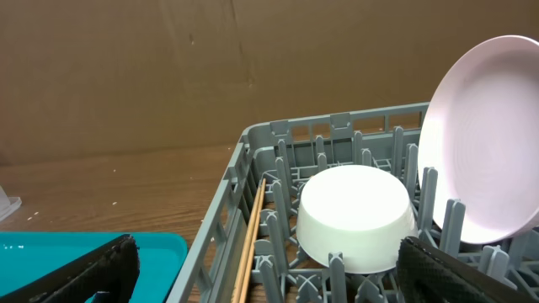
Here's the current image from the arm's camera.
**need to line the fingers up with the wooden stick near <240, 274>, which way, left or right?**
left

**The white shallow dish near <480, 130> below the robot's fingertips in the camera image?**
no

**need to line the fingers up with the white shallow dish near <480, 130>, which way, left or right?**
right

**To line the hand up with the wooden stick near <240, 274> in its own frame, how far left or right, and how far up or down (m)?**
0.028 left, 0.159 down

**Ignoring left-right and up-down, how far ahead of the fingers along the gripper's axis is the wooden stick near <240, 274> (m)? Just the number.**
0.128

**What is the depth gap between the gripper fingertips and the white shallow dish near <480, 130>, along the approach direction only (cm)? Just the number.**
17.6

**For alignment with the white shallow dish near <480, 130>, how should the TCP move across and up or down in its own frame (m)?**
0.205 right, 0.020 down

